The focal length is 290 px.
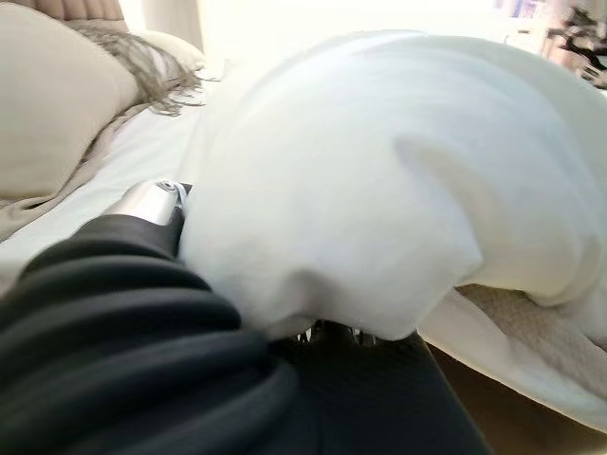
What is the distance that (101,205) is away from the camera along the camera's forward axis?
0.398 metres
